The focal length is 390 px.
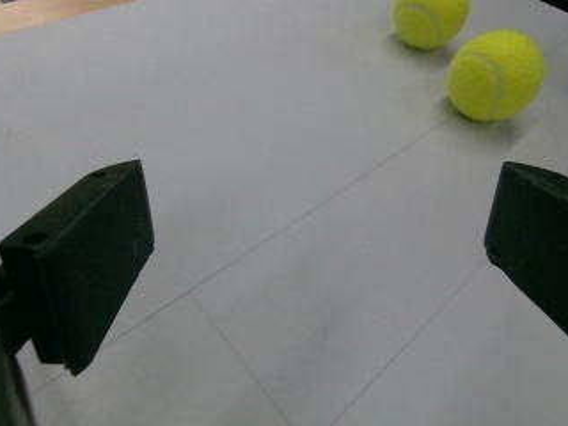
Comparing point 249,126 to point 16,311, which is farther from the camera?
point 249,126

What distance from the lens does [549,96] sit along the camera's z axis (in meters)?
0.34

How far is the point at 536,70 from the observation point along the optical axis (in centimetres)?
26.6

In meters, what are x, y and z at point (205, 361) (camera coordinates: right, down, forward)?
(-0.036, 0.067, 0.176)

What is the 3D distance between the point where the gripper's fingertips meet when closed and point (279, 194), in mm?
134

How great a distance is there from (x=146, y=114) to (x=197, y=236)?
114 millimetres

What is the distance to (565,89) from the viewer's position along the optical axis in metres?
0.35

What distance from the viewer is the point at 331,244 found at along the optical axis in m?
0.22

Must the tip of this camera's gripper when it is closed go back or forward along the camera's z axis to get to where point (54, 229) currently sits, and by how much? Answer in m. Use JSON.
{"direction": "back", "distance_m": 0.041}

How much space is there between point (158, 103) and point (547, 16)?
46.5cm

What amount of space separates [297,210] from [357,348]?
8.8 cm

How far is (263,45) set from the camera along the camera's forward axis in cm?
34.9

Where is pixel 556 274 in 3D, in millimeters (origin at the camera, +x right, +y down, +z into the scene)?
(53, 12, 73)

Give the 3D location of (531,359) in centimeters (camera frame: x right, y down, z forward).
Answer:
(12.6, 7.4, 19.0)

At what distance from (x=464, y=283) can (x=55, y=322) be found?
205 millimetres

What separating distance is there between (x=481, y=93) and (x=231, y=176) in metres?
0.19

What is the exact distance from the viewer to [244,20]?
376 mm

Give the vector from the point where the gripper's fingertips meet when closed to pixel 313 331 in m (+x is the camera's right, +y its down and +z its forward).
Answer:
(0.007, 0.063, 0.082)

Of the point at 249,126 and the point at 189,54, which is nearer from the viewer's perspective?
the point at 249,126

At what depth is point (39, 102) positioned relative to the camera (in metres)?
0.28

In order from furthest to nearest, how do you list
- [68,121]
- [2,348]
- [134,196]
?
[68,121] > [134,196] > [2,348]

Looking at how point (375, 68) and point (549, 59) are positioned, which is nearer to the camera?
point (375, 68)

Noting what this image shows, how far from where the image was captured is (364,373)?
7.05 inches

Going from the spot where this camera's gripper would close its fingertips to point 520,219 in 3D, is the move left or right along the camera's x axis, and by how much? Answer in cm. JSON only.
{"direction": "right", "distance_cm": 4.4}

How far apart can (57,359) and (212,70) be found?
28.8cm

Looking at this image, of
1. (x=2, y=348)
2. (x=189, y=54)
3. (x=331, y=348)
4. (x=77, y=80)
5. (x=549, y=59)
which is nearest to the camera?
(x=2, y=348)

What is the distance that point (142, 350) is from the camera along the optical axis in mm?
176
